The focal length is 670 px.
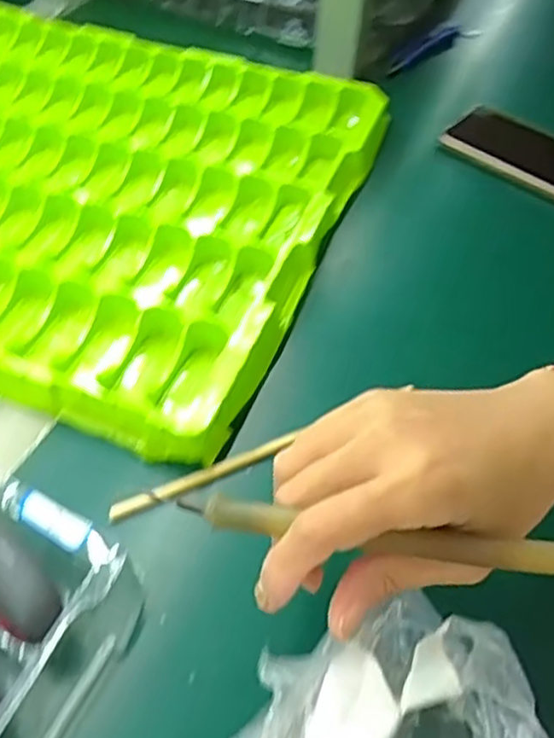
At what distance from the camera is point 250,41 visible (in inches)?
27.47

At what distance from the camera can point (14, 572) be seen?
0.969 ft

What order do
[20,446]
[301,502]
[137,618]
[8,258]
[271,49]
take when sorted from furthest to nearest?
1. [271,49]
2. [8,258]
3. [20,446]
4. [137,618]
5. [301,502]

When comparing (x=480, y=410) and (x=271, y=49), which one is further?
(x=271, y=49)

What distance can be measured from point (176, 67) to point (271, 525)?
0.51 m

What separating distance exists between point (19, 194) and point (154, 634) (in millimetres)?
331

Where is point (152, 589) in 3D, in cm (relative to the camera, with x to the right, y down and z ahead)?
(-6.1, 10.4, 33.3)

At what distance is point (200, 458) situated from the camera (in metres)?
0.37

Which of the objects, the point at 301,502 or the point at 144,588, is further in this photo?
the point at 144,588

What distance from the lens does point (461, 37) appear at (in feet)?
2.38

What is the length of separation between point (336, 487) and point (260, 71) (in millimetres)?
460

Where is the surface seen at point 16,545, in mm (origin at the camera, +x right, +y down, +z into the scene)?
(-116, 78, 301)

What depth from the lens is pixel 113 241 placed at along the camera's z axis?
0.48m

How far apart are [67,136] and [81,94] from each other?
6.6cm

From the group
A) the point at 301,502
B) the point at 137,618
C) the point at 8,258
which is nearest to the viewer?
the point at 301,502

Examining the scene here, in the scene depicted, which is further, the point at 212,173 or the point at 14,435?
the point at 212,173

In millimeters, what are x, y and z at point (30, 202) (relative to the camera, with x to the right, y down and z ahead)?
(-187, -126, 486)

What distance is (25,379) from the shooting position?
375mm

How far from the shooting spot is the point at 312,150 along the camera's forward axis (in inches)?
21.72

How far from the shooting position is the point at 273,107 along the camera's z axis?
0.60 m

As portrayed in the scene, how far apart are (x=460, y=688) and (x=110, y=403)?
0.691 feet

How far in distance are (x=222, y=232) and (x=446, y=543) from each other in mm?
271

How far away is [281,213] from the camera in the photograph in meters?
0.49
